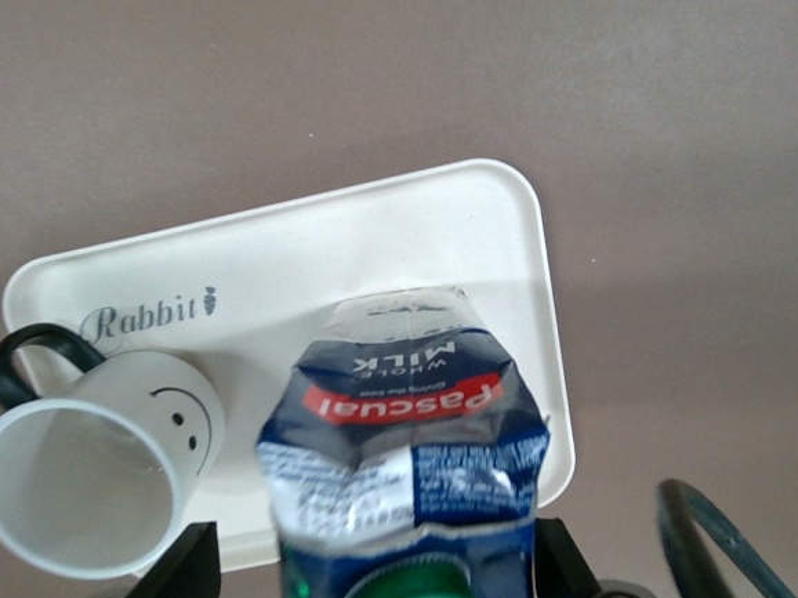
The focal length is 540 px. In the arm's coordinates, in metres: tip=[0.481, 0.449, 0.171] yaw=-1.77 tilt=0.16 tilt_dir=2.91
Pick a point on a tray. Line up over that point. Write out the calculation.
Tray: pixel (232, 293)
Where the gripper would land: (392, 355)
Offset right in the image ≈ -0.091 m
Offset up in the image ≈ 0.041 m
Image right, in the arm's axes = (cos(yaw), sin(yaw)) = (cos(-1.77), sin(-1.77)) = (-0.198, -0.980)
Image up, in the arm's axes = (-sin(yaw), cos(yaw)) = (0.980, -0.198)
Move = offset right × image right + offset up × image up = -0.091 × (-0.198, -0.980) + 0.041 × (0.980, -0.198) = (0.058, 0.081) m
Goal = tip + move = (0.481, 0.449) + (0.058, 0.081) = (0.539, 0.530) m
Length of the move = √(0.058² + 0.081²) = 0.100 m
Lined up before moving (within 0.02 m)? 0.100 ≥ 0.02, so no
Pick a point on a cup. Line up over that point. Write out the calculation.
Cup: pixel (87, 470)
Where the gripper would land: (392, 355)
Offset right in the image ≈ -0.174 m
Offset up in the image ≈ -0.053 m
Image right, in the arm's axes = (cos(yaw), sin(yaw)) = (cos(-1.77), sin(-1.77)) = (-0.198, -0.980)
Image up, in the arm's axes = (-sin(yaw), cos(yaw)) = (0.980, -0.198)
Move = offset right × image right + offset up × image up = -0.174 × (-0.198, -0.980) + (-0.053) × (0.980, -0.198) = (-0.017, 0.181) m
Goal = tip + move = (0.481, 0.449) + (-0.017, 0.181) = (0.464, 0.630) m
Length of the move = √((-0.017)² + 0.181²) = 0.182 m
Lined up before moving (within 0.02 m)? 0.182 ≥ 0.02, so no
